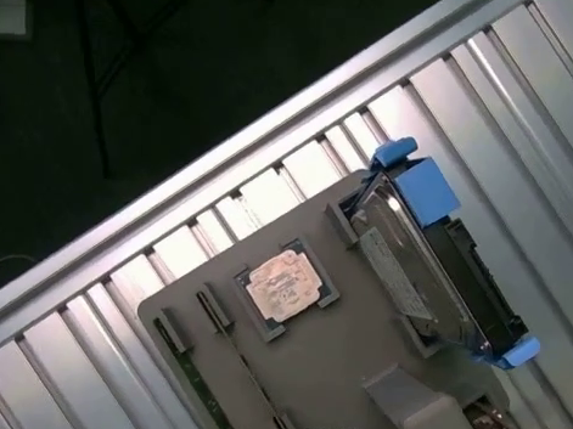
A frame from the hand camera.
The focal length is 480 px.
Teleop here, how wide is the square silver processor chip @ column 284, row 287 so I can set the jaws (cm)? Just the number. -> 4.9
